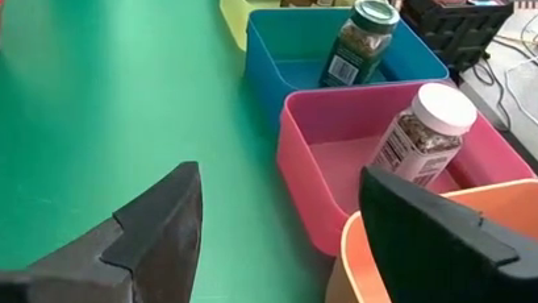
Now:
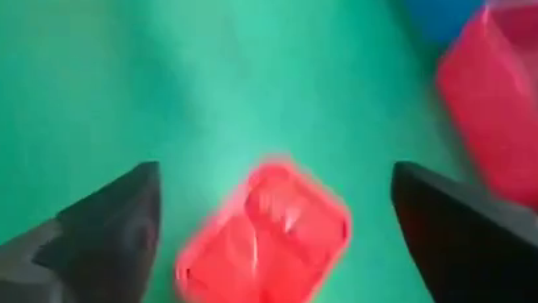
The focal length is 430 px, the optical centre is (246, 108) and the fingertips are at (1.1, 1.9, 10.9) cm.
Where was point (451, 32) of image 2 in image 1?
[282, 126]
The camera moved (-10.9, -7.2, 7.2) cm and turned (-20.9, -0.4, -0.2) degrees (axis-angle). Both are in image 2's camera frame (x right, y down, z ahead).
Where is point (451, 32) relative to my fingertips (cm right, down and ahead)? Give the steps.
Same point in image 1: (282, 126)
Lens distortion: small
With the camera's turn undone = (282, 126) rotated by (20.9, 0.4, 0.2) degrees = (287, -36)
Shift in x = 287 - 451 = -164 px
Pixels from centre = 287 - 246 = 41 px
Depth = (focal length * move right - pixels from centre * move ahead) / shift = (430 * (-10.9) - 41 * 7.2) / (-164) = (-4687 - 295.2) / (-164) = -4982.2 / (-164) = 30.4 cm
Right of the camera ≈ 14.7 cm
Down from the camera ≈ -5.4 cm
Offset = (right, down, depth) - fingertips = (14.7, -5.4, 30.4) - (1.1, 1.9, 10.9) = (13.6, -7.3, 19.5) cm
Between the fingers? no
